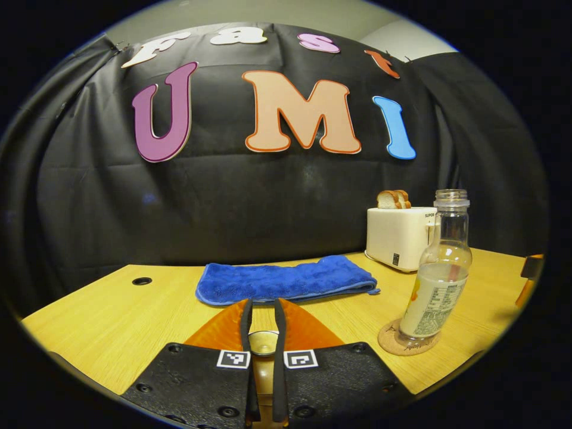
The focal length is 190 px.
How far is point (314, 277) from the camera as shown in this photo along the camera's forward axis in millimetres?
329

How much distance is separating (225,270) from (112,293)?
0.929 feet

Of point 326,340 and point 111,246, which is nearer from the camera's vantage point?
point 326,340

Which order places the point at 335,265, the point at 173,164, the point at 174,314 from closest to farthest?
the point at 174,314 < the point at 335,265 < the point at 173,164

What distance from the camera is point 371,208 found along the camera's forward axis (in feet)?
1.682

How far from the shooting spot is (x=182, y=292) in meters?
0.321

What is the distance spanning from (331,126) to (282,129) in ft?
0.500

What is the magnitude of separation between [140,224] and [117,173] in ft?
0.650

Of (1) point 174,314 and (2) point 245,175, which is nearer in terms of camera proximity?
(1) point 174,314

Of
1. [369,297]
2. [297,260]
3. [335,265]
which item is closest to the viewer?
[369,297]

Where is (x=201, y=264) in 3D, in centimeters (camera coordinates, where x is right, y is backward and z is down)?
(-24.2, -49.6, 16.7)

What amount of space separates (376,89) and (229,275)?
868 mm

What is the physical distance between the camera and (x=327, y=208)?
20.89 inches

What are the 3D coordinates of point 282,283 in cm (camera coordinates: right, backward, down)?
(-0.5, -31.1, 13.5)

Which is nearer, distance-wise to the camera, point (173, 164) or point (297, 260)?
point (173, 164)

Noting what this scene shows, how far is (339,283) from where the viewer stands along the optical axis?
0.292 meters

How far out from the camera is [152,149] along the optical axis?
402 millimetres

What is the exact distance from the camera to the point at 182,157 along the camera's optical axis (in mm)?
437

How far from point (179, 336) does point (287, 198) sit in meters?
0.432

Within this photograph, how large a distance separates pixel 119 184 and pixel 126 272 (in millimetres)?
303

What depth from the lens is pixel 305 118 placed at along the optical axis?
0.480 meters

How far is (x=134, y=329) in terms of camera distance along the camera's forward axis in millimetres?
160

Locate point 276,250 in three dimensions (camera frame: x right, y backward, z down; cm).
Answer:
(-2.5, -52.7, 11.5)
